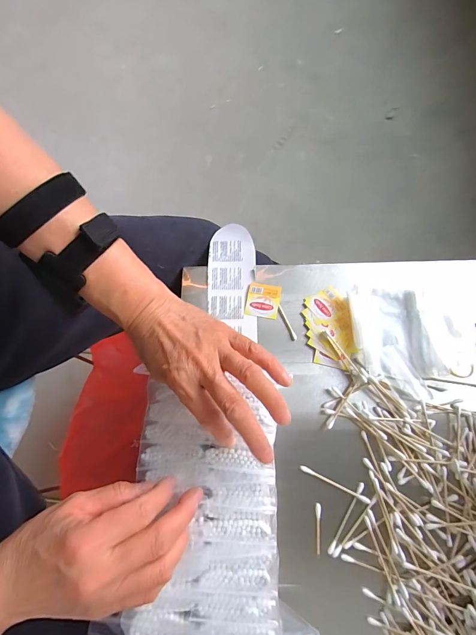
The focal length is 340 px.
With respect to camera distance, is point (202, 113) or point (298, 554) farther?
point (202, 113)

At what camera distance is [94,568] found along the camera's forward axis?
214 mm

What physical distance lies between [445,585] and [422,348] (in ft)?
0.740

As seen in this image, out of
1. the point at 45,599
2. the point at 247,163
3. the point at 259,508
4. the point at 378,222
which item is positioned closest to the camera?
the point at 45,599

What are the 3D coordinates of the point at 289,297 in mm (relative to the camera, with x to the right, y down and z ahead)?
(65, -25, 428)

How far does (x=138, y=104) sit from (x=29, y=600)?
57.90 inches

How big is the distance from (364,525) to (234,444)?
16.2 cm

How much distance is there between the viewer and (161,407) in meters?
0.317

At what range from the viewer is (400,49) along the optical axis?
1.295 meters

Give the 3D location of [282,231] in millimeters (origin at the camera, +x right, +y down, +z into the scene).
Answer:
(132, -253, 1011)

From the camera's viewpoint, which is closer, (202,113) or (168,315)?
(168,315)

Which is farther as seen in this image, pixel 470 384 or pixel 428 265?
pixel 428 265

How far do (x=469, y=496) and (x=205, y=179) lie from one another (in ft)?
3.547

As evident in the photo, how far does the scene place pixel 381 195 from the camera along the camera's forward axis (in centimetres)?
98.9

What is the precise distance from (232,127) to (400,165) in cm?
57.8

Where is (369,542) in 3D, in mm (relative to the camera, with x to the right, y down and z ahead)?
(129, 220, 335)

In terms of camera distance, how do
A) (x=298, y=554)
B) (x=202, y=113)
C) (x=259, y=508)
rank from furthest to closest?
1. (x=202, y=113)
2. (x=298, y=554)
3. (x=259, y=508)

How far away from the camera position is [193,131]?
1210 millimetres

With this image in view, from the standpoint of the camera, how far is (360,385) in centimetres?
39.4

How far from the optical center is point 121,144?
50.80 inches

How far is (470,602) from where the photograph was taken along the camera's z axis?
301 mm

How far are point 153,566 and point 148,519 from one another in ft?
0.093

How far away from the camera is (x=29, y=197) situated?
242 millimetres
